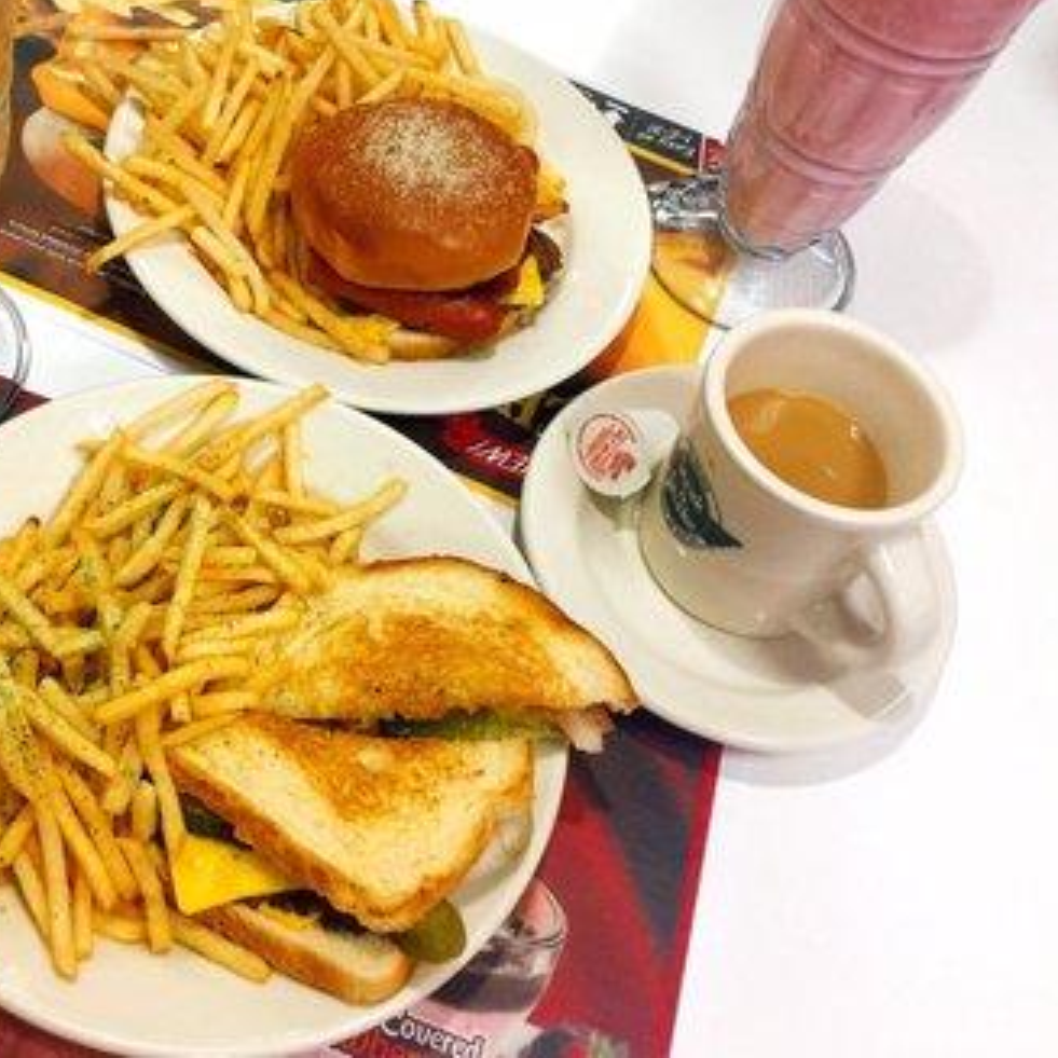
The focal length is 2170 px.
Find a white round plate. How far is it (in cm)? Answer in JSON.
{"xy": [457, 380], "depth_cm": 72.2}
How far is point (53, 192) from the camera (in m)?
0.775
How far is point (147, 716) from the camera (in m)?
0.604
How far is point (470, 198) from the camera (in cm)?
72.7
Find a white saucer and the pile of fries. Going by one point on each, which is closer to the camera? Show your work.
White saucer: pixel (700, 651), depth ≈ 68.9 cm
Pile of fries: pixel (111, 664), depth ≈ 61.6 cm
Comparison: 61.6 < 68.9
Answer: pile of fries
